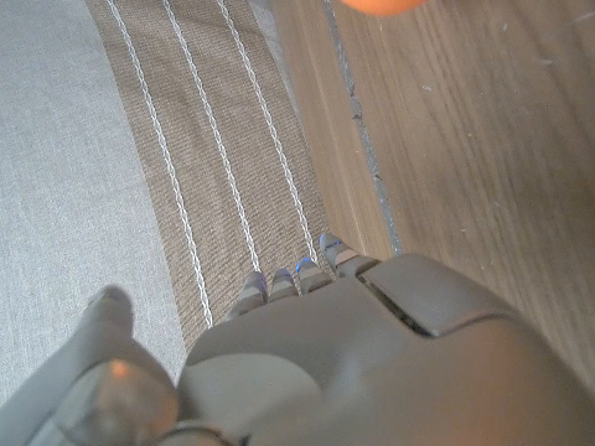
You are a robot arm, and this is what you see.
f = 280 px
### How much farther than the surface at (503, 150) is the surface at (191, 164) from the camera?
14.1 inches

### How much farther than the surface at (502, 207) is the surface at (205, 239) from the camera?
13.0 inches

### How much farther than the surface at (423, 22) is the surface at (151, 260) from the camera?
11.7 inches

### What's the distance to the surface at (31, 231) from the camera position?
18.0 inches

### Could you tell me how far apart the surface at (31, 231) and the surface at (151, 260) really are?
9.0 inches

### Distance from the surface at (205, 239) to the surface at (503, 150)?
17.0 inches

